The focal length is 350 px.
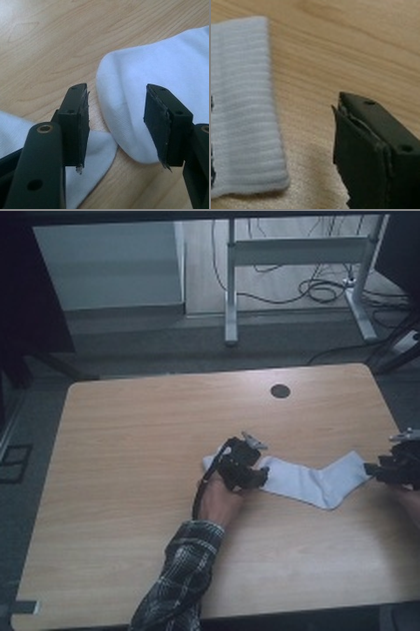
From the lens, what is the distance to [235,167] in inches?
4.98

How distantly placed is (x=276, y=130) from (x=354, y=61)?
0.152 feet

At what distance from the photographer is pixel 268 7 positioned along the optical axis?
15.9 cm

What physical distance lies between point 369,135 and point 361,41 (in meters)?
0.08

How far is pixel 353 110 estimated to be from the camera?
3.69 inches

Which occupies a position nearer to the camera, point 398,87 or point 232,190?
point 232,190

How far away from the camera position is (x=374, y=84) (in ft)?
0.49

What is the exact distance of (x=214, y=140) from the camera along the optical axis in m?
0.13

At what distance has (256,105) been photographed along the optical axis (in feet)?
0.45

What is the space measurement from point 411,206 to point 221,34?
107 mm

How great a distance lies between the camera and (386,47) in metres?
0.16

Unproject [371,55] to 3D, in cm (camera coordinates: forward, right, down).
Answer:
(15.6, 2.3, -2.1)

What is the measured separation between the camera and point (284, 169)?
0.422 ft

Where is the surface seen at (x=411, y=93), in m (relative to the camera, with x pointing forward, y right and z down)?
(0.151, 0.037, -0.004)

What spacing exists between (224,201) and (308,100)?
0.05 meters

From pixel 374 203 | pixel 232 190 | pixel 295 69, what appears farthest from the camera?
pixel 295 69

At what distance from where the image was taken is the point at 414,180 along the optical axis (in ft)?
0.25

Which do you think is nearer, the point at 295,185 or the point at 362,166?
the point at 362,166

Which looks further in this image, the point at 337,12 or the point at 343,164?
the point at 337,12

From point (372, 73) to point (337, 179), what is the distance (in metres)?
0.05

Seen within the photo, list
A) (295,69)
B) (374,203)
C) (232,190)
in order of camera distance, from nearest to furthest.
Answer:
(374,203) → (232,190) → (295,69)

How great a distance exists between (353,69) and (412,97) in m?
0.03

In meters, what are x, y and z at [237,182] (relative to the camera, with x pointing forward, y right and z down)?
(0.125, -0.028, 0.028)
